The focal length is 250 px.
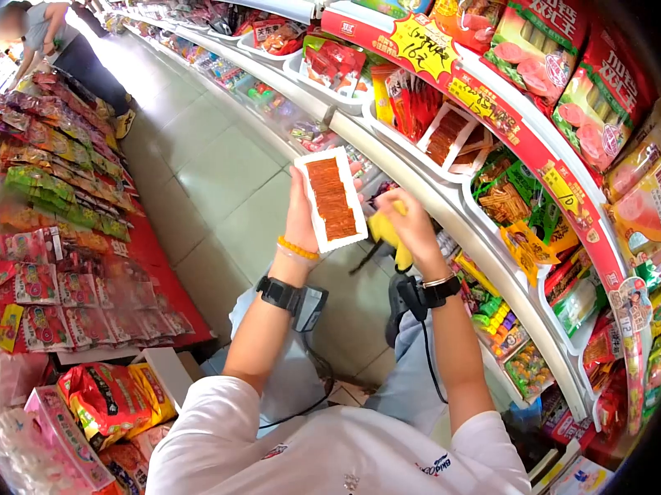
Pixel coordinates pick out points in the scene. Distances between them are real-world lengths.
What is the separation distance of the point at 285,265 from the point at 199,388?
22.6cm

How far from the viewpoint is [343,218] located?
368 millimetres

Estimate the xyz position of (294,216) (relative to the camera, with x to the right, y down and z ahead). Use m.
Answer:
(-0.049, -0.042, 0.343)

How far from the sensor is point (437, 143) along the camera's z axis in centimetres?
42.7

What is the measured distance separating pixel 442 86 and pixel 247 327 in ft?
1.377

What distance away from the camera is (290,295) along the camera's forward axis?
359 mm

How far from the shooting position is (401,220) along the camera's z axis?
1.129 ft

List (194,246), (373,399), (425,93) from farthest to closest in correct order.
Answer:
(194,246) → (373,399) → (425,93)

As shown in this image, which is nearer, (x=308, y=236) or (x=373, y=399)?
(x=308, y=236)

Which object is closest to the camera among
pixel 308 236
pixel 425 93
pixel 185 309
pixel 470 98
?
pixel 470 98

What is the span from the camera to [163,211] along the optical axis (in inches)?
37.29

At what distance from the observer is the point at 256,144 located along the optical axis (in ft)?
3.314

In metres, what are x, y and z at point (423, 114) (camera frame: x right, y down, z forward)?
(0.187, -0.256, 0.423)

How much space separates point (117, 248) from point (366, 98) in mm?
817

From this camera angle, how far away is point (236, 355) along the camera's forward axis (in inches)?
12.82

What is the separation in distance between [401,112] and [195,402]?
57.8 centimetres

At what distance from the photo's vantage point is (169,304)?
662 millimetres

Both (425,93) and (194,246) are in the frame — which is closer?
(425,93)

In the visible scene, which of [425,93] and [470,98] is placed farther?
[425,93]

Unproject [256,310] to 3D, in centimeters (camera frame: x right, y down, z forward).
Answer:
(-10.4, 9.1, 34.5)

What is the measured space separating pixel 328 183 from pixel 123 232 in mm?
760

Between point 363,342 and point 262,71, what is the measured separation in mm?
942

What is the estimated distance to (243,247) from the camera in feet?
3.149
